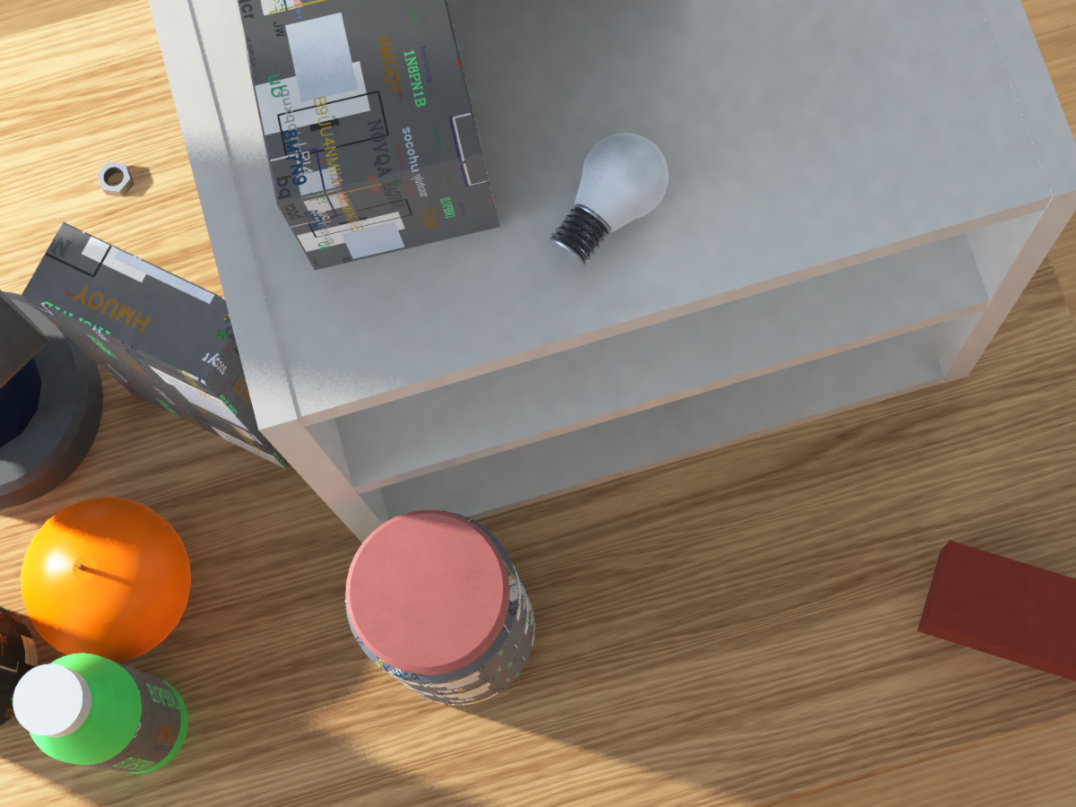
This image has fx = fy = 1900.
more distant: the jar at x=440, y=607 or the nut at x=111, y=170:
nut
nearer of the bulb at x=611, y=194 and the box at x=150, y=334:
bulb
Distance (the nut at x=111, y=170, the bulb at x=611, y=194) (centimeters):
42.7
the spot at x=720, y=632 depth value (centimeters):
94.1
